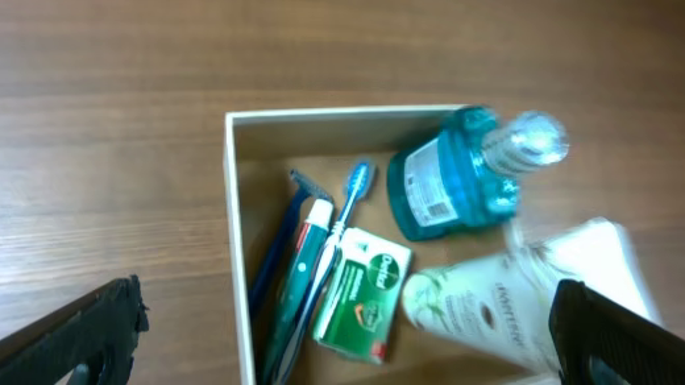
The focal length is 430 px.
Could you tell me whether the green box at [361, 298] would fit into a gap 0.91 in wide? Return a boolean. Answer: False
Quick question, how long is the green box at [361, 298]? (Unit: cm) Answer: Estimated 9.0 cm.
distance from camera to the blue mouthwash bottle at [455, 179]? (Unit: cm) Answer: I'd estimate 28.1 cm.
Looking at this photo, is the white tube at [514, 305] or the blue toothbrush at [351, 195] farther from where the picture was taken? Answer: That would be the blue toothbrush.
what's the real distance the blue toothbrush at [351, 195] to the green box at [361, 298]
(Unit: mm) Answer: They're about 84 mm apart.
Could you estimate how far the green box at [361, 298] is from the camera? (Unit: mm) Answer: It's about 319 mm away.
